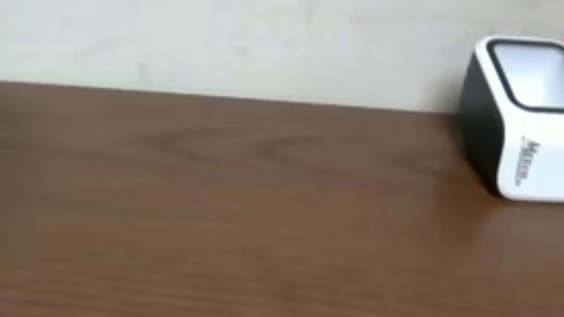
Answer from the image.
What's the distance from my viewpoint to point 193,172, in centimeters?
50.0 centimeters.
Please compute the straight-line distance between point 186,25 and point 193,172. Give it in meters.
0.165 meters.
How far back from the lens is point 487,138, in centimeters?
53.3 centimeters.
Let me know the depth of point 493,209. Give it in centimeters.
50.9 centimeters.
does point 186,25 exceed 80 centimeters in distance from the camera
No.
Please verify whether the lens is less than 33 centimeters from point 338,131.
No.
